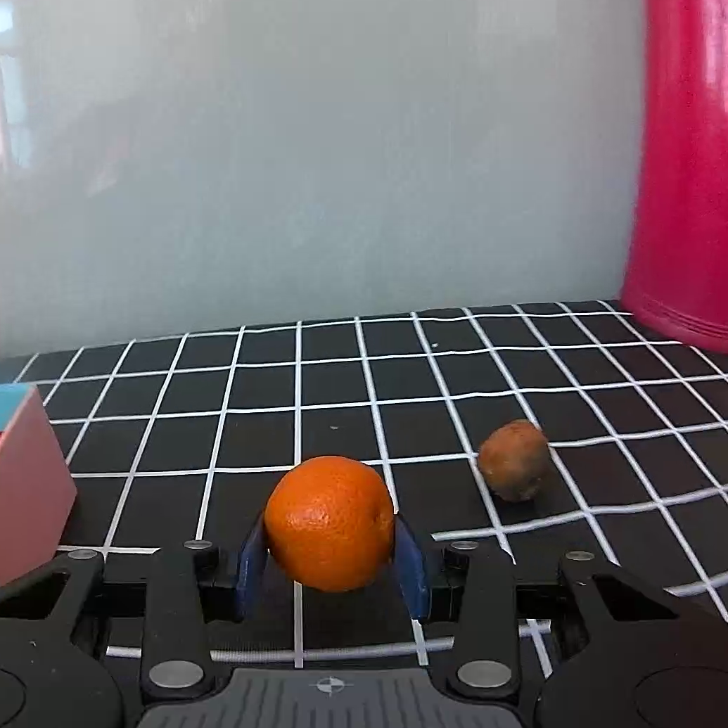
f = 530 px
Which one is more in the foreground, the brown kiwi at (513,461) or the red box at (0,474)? The red box.
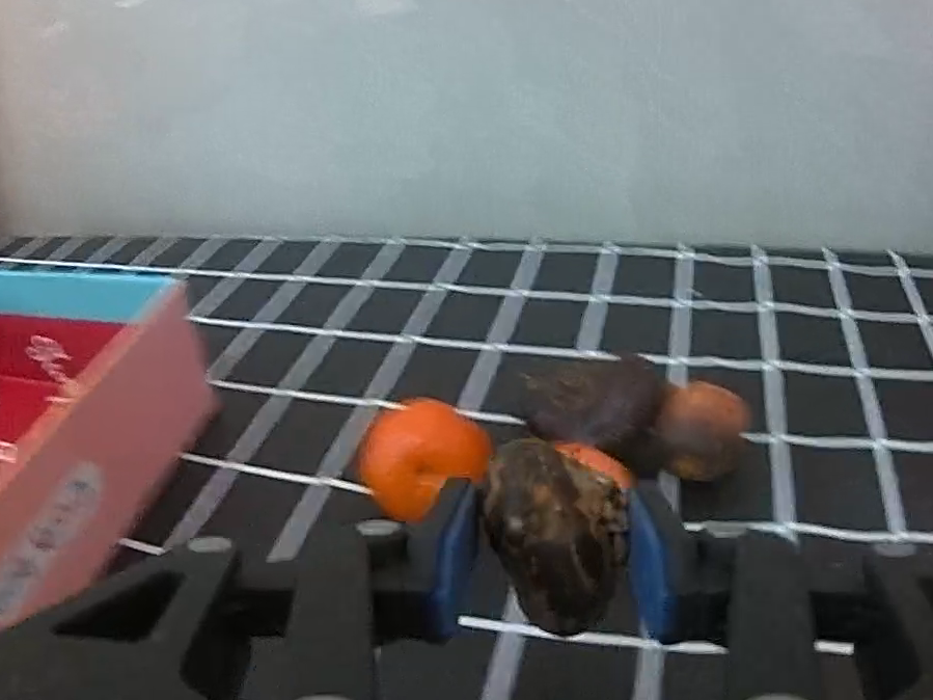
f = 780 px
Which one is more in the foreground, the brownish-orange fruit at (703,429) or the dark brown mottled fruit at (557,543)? The dark brown mottled fruit.
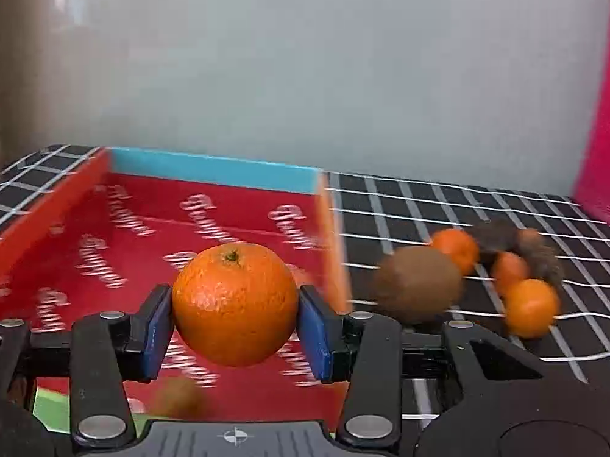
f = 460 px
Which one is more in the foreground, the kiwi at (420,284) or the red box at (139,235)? The kiwi.
